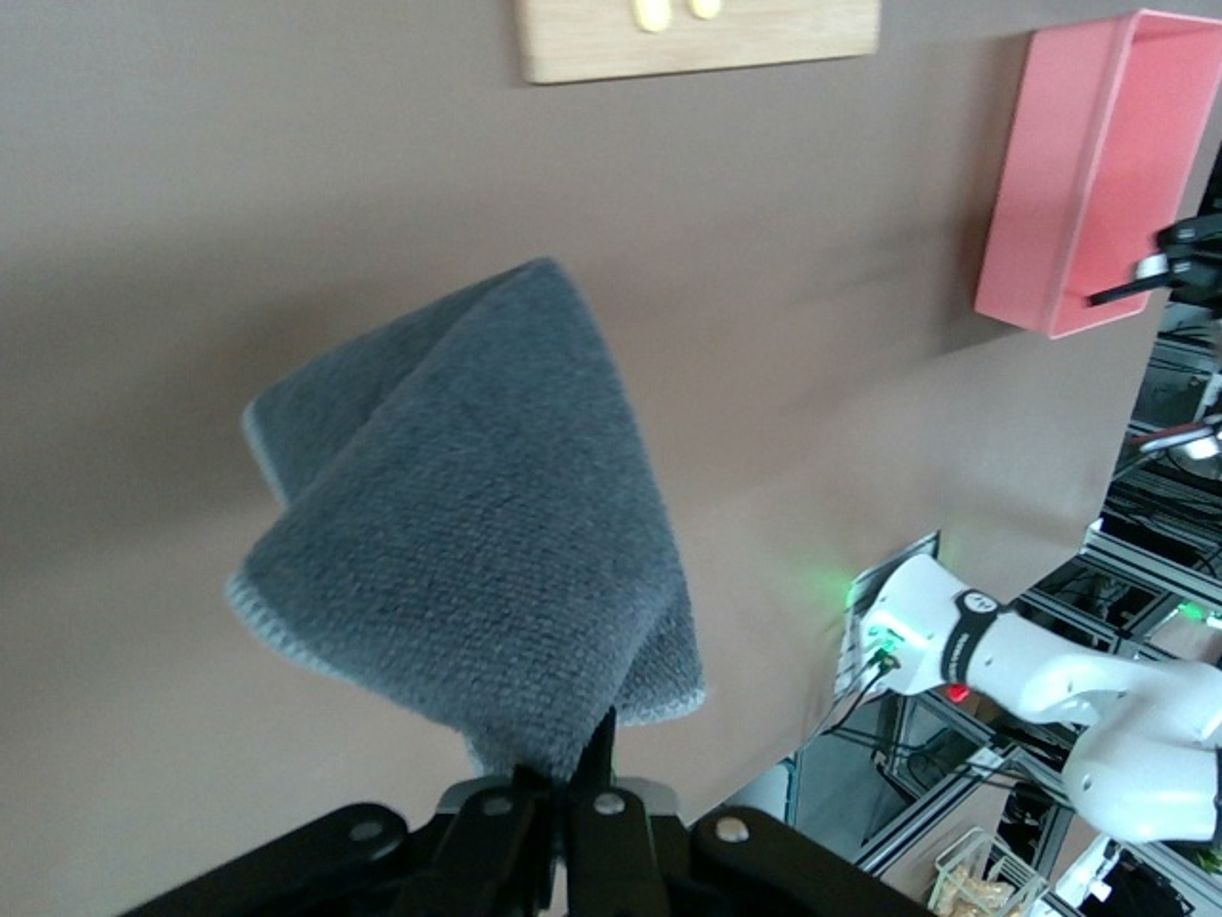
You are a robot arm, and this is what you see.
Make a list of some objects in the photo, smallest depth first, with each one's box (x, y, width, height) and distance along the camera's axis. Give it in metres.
- pink plastic box: [976, 10, 246, 328]; 0.789 m
- white wire basket: [930, 827, 116, 90]; 1.732 m

